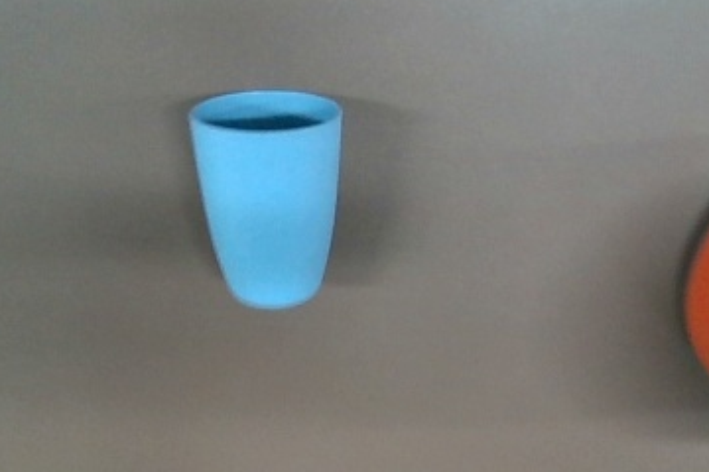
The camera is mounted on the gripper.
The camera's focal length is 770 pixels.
- Please estimate the real-world length of the light-blue cup, taking its longest visible dimension.
- close to 4.8 inches
- In the real world, how wide is the light-blue cup?
- Something like 2.7 inches.
- Estimate the distance between the camera and the light-blue cup.
- 14.7 inches from the camera.
